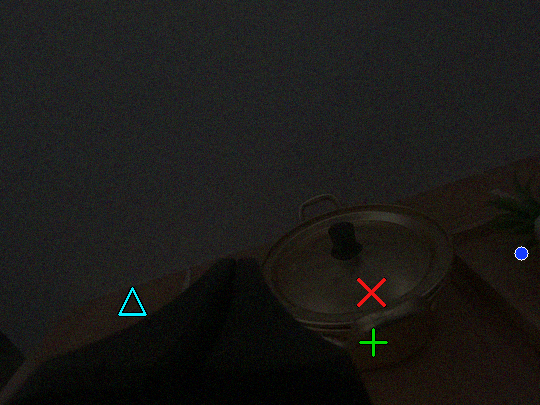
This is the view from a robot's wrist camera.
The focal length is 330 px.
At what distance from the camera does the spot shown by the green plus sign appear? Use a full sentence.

From the lens, the spot shown by the green plus sign is about 23.9 cm away.

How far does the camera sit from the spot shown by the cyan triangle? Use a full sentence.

The range from the camera to the spot shown by the cyan triangle is 48.2 cm.

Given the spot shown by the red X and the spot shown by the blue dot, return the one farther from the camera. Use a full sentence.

Of the spot shown by the red X and the spot shown by the blue dot, the camera is farther from the spot shown by the blue dot.

